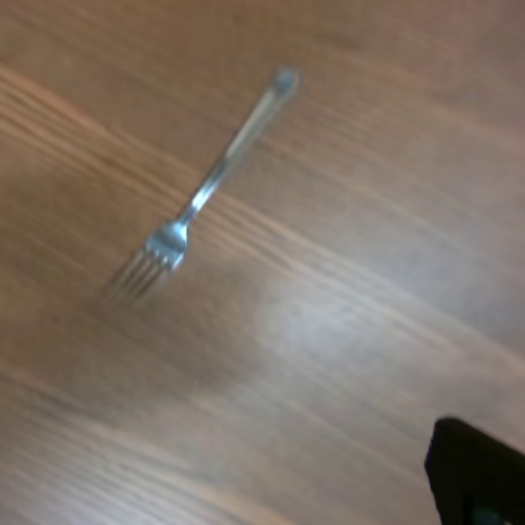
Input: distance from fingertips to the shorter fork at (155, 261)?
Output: 20.8 centimeters, roughly.
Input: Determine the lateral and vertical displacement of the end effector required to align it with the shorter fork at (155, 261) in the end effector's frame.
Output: It's 2.8 centimeters left and 5.8 centimeters down.
